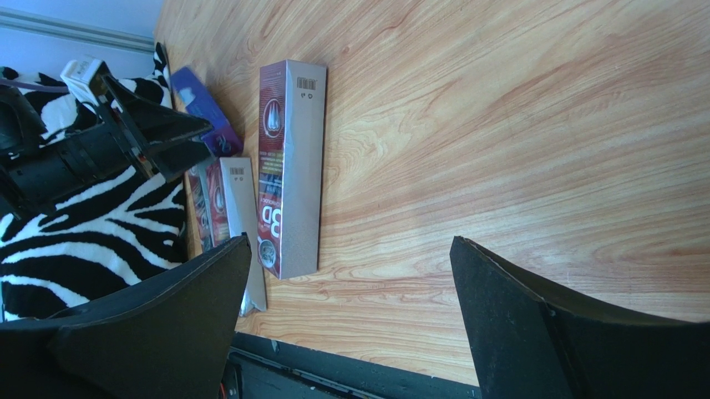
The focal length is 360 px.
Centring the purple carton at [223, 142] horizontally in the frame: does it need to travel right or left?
right
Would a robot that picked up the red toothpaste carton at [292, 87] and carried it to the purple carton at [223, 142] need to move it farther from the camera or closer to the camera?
farther
